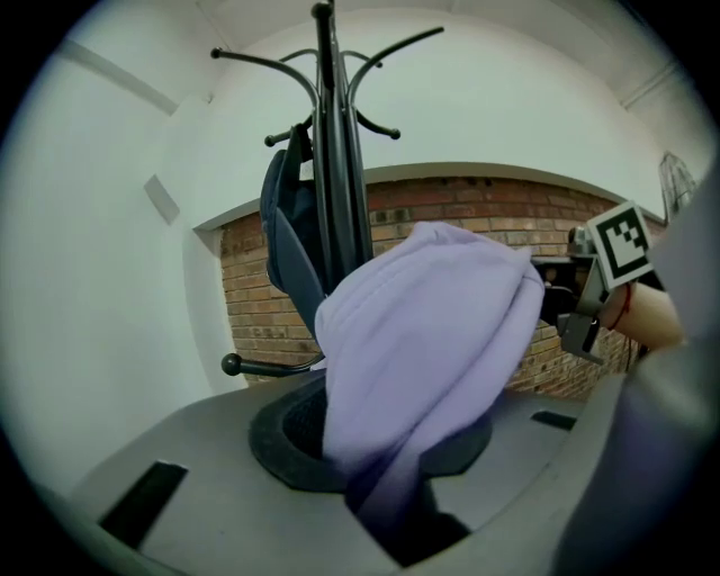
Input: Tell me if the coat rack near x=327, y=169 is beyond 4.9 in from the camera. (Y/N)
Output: Y
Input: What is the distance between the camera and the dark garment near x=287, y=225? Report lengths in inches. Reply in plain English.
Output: The z-distance from the camera to the dark garment near x=287, y=225 is 5.4 in.
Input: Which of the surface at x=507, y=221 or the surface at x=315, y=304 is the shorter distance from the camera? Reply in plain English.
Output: Comparing how far the surface at x=507, y=221 and the surface at x=315, y=304 are from the camera, the nearer is the surface at x=315, y=304.
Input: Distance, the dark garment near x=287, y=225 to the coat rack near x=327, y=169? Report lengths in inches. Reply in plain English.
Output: Between the dark garment near x=287, y=225 and the coat rack near x=327, y=169, the distance is 3.2 in.
